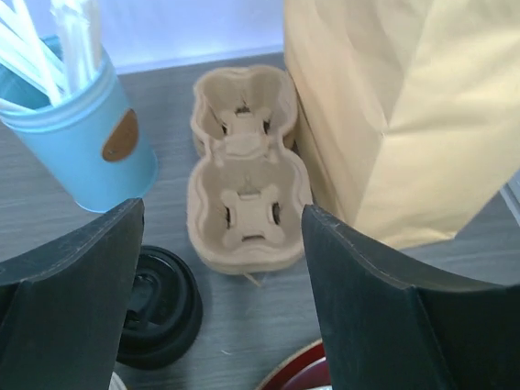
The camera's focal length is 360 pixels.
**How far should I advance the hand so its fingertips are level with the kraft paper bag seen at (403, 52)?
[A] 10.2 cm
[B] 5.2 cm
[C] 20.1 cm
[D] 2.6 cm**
[B] 5.2 cm

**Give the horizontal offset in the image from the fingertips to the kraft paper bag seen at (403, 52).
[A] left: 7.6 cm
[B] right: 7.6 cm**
[B] right: 7.6 cm

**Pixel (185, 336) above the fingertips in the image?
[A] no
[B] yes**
[A] no

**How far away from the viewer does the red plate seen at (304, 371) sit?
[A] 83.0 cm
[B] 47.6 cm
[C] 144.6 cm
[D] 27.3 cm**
[D] 27.3 cm

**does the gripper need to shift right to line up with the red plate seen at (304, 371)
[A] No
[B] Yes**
[B] Yes

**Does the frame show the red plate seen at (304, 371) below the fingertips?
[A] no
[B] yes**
[B] yes

